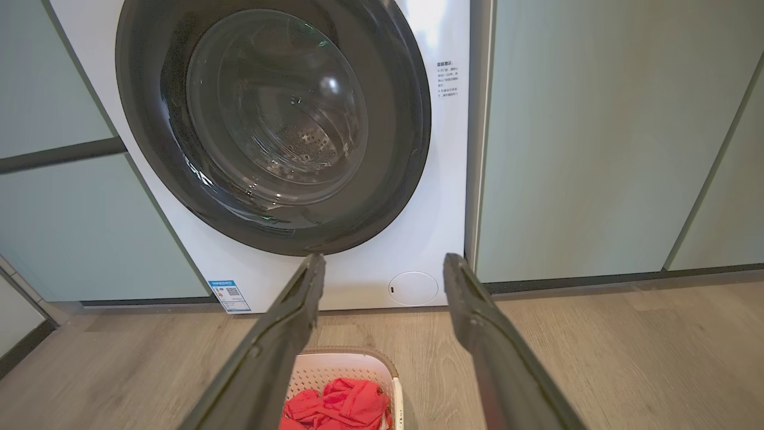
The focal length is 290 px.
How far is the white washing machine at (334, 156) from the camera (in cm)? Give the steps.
Actual span ≈ 60.1 cm
Edge pixels: (131, 156), (466, 156)
Span in the image = 466 - 131 = 335 px
Depth = focal length · actual span / span in the image = 290 · 60.1 / 335 = 52.0 cm
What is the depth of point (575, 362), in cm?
56.7
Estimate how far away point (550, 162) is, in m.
0.514
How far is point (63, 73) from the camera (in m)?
0.458
